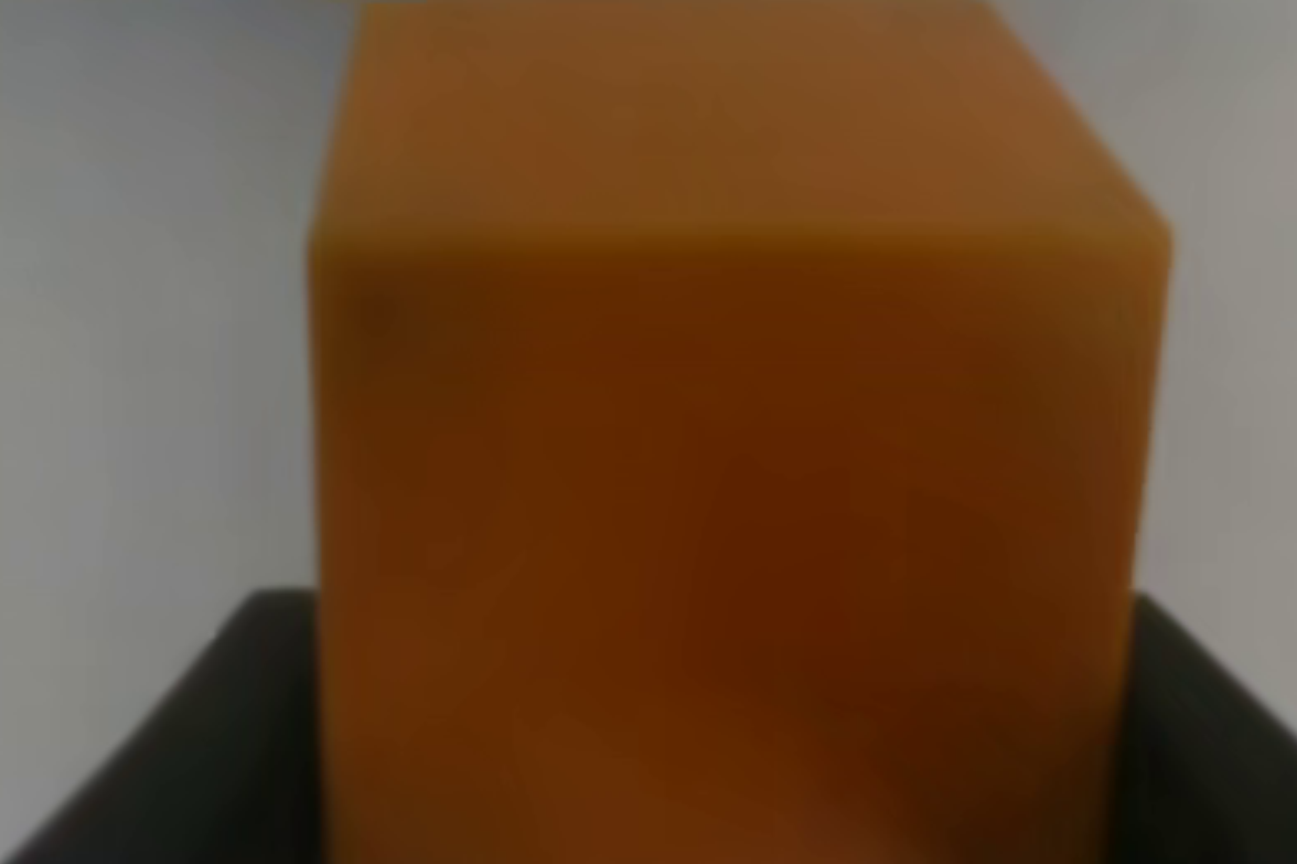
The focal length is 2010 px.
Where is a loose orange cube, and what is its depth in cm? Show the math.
Position in the image: (722, 461)
Edge pixels: (317, 473), (1148, 459)
Apparent span = sqrt((1148 - 317)**2 + (473 - 459)**2) = 831 px
Physical span ~ 3.9 cm
Distance from the camera = focal length * physical span / apparent span = 2010 * 3.9 / 831 = 9.4 cm
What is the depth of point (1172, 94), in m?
0.17
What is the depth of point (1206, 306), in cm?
18.1
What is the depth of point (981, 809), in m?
0.10
